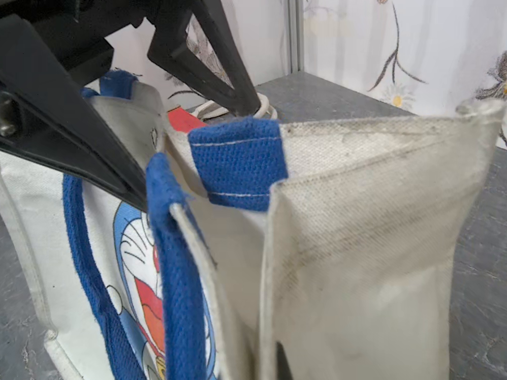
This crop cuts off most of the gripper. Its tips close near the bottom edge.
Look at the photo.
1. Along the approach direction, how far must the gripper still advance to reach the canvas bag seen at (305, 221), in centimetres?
approx. 2.4 cm
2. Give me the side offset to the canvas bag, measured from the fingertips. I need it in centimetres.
right 1.6 cm
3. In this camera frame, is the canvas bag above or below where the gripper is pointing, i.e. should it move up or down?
up
